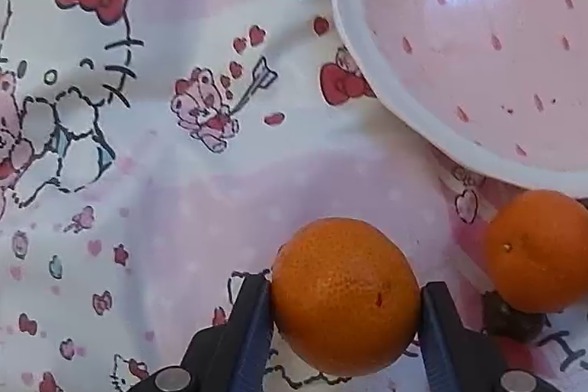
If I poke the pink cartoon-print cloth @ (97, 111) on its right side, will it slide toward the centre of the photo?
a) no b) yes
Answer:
a)
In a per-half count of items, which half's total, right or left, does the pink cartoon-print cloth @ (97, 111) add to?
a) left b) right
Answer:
a)
